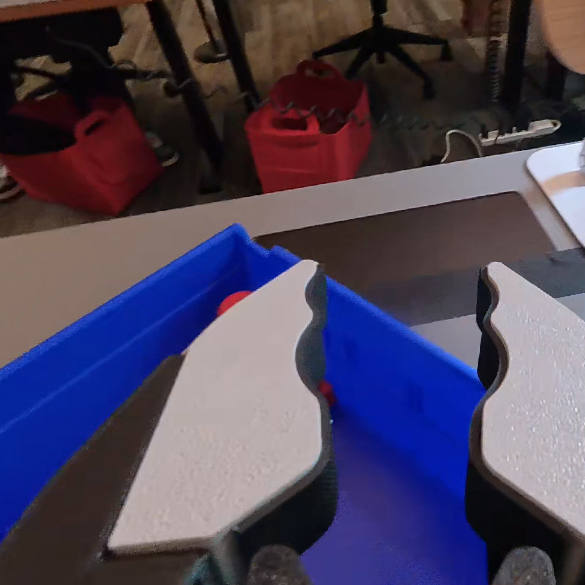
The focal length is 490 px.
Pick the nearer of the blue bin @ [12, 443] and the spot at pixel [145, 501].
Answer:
The spot at pixel [145, 501]
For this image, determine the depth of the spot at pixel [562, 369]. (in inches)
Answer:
3.2 inches
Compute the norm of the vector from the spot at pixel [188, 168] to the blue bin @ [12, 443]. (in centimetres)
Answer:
187.5 centimetres
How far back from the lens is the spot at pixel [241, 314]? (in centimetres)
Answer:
10.9 centimetres
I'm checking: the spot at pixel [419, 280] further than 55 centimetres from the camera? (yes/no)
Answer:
No
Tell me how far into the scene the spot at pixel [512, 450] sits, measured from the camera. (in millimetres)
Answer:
68 millimetres
